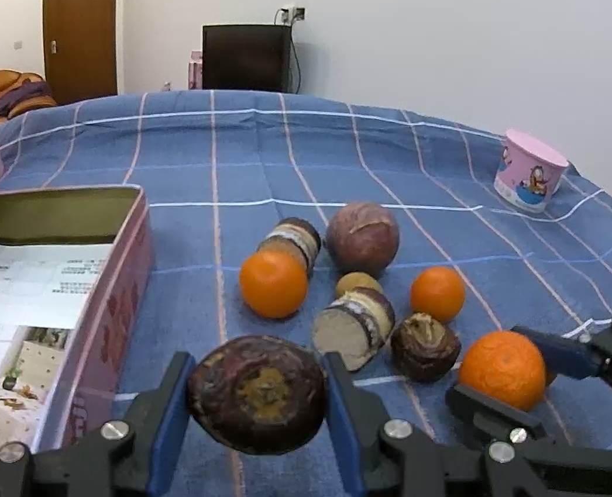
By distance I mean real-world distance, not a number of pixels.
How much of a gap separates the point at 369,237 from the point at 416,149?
0.984 ft

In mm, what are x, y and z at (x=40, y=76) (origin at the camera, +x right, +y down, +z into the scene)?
(-2636, -1860, 2611)

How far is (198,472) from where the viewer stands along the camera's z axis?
11.4 cm

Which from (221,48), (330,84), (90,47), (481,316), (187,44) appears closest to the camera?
(481,316)

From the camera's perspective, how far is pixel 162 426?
0.07 meters

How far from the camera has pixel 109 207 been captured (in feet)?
0.69

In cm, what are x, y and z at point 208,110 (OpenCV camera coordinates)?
(-11.5, -17.2, 40.6)

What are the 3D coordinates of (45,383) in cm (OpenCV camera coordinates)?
(-12.2, 6.4, 12.8)

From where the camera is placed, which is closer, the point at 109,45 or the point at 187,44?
the point at 187,44

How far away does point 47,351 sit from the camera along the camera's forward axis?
143 mm

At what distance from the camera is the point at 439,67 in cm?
111.8

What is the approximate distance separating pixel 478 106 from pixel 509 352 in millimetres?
1170

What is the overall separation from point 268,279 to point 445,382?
110 mm

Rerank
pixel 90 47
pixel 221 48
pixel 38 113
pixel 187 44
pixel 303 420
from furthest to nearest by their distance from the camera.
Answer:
pixel 90 47, pixel 187 44, pixel 221 48, pixel 38 113, pixel 303 420

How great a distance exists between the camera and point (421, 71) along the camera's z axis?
3.869 ft

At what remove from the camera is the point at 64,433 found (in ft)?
0.27

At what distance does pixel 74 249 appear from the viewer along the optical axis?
213 millimetres

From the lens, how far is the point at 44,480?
50 mm

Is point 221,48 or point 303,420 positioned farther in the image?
point 221,48

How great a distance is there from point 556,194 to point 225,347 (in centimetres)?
54.9

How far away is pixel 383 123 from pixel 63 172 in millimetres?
401

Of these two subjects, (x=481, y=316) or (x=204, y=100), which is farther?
(x=204, y=100)

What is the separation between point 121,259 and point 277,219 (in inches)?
5.79
